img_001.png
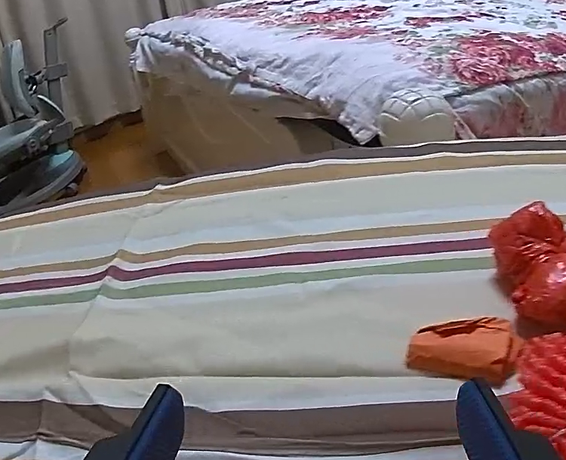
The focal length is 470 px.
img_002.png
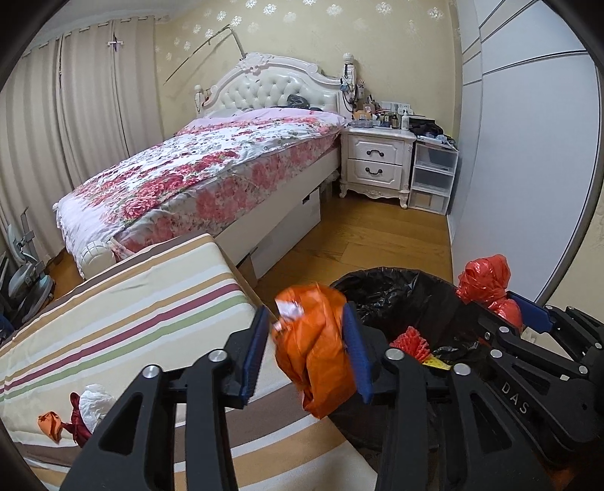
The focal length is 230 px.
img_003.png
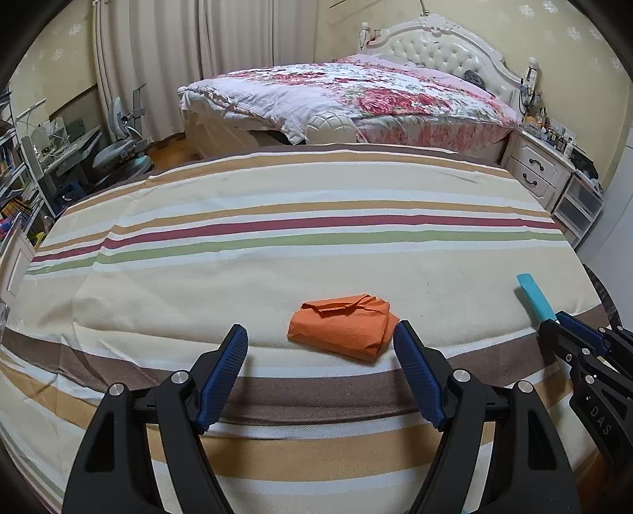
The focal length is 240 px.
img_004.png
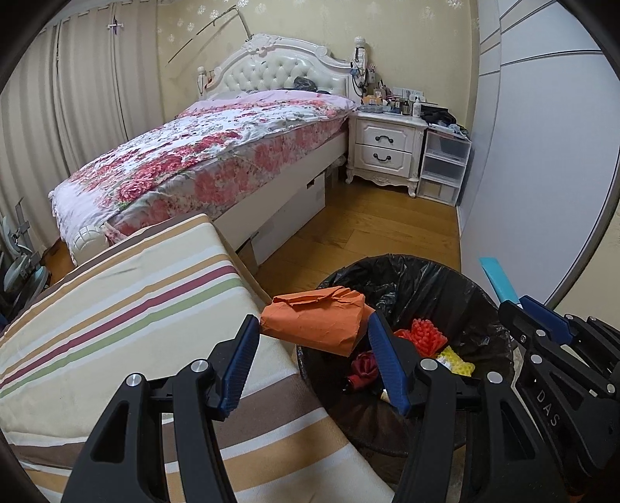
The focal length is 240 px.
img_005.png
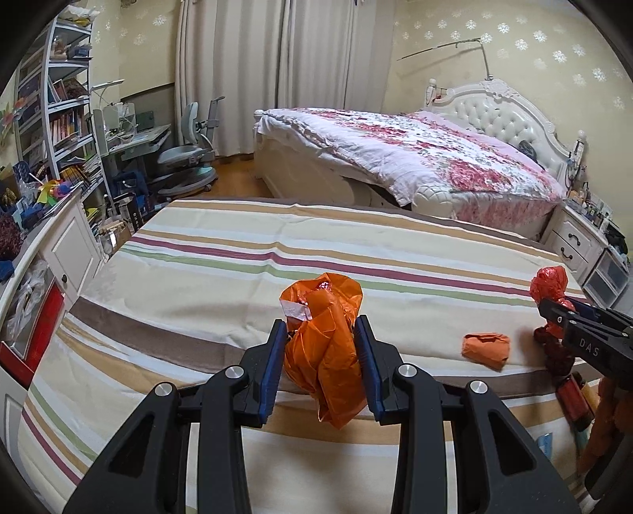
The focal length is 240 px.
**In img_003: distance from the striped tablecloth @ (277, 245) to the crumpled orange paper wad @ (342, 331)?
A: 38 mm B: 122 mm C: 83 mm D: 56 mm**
C

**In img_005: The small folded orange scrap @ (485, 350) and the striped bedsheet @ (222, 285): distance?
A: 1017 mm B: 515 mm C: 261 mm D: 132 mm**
C

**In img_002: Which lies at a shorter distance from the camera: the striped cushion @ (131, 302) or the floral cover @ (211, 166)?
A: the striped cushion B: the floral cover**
A

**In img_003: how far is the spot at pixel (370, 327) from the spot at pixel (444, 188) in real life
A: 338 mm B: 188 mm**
B

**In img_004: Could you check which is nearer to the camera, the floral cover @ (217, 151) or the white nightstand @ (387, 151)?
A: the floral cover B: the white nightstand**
A

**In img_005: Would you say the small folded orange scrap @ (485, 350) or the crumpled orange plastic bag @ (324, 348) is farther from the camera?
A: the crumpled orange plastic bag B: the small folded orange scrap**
B

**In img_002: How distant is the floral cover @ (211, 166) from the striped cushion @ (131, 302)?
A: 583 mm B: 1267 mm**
A

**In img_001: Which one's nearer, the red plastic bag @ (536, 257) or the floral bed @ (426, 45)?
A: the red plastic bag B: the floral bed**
A

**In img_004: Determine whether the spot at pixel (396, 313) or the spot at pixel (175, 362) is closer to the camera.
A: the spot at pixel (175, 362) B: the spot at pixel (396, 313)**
A

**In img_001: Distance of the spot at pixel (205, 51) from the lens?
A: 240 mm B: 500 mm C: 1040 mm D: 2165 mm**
C

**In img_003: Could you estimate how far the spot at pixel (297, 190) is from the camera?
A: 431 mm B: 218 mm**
B

